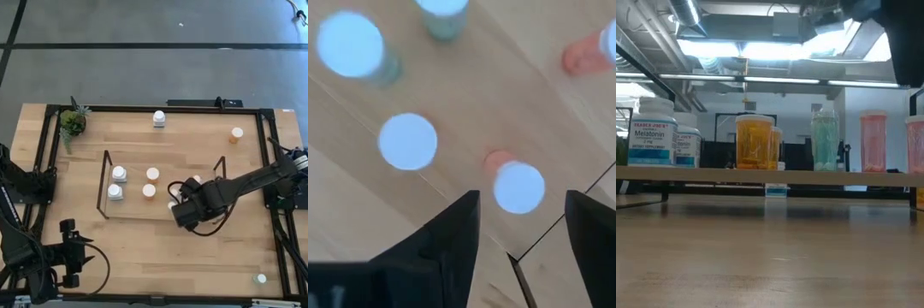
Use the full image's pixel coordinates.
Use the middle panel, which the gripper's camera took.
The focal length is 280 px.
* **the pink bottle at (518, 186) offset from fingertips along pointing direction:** 3.2 centimetres
